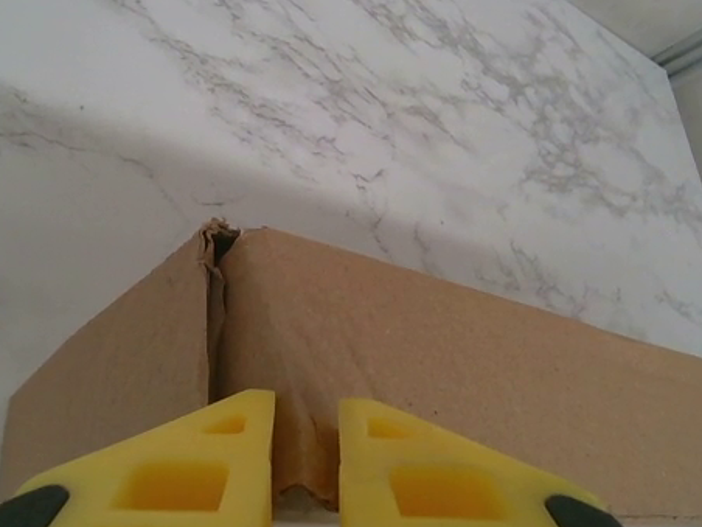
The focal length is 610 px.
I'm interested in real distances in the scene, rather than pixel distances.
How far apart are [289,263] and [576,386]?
9.7cm

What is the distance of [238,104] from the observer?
0.329 m

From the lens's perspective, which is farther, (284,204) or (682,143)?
(682,143)

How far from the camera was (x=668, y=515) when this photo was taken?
0.581ft

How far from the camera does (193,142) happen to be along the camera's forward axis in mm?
302

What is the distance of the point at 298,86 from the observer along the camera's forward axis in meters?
0.365

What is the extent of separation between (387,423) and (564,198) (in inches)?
19.30

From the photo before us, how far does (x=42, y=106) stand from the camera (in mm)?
256

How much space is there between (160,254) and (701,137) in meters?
0.789

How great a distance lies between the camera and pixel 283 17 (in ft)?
1.230

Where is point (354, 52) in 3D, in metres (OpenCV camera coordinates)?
(0.002, -0.144, 0.411)

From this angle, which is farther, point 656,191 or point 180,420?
point 656,191

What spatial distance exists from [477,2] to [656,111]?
330mm

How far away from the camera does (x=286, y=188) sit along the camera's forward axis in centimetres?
33.3

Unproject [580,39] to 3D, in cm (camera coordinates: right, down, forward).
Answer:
(24.9, -24.4, 67.1)

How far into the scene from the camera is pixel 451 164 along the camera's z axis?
0.441m

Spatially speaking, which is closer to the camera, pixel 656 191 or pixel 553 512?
pixel 553 512

